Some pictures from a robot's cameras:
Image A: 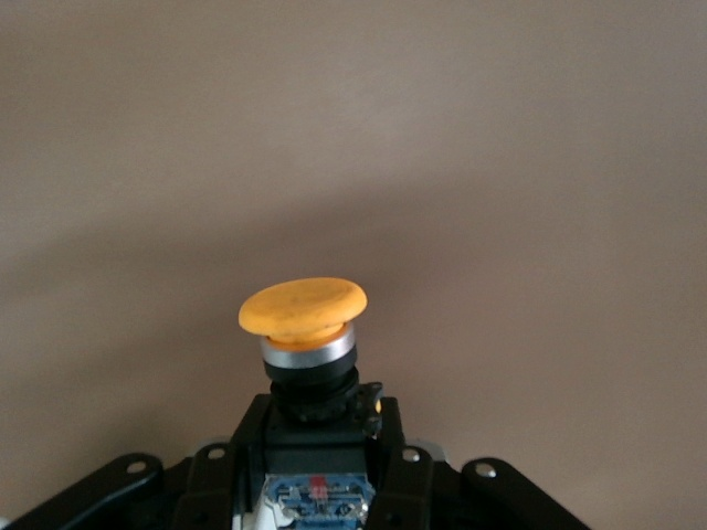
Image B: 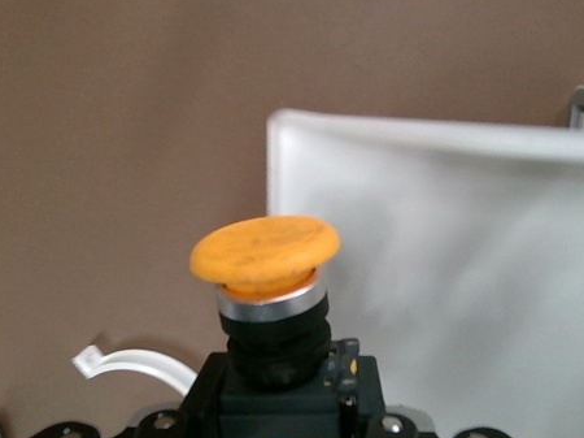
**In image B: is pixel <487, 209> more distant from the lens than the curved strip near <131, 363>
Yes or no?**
no

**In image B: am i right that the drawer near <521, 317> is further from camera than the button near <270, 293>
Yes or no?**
yes

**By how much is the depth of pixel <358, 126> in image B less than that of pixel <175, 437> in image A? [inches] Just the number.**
11.2

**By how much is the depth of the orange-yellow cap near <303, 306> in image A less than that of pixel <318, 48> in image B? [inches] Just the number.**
10.0

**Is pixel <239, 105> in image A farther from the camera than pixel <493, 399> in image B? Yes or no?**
yes

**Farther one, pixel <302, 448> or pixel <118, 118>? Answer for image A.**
pixel <118, 118>

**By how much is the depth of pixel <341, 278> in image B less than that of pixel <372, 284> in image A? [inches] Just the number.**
8.5

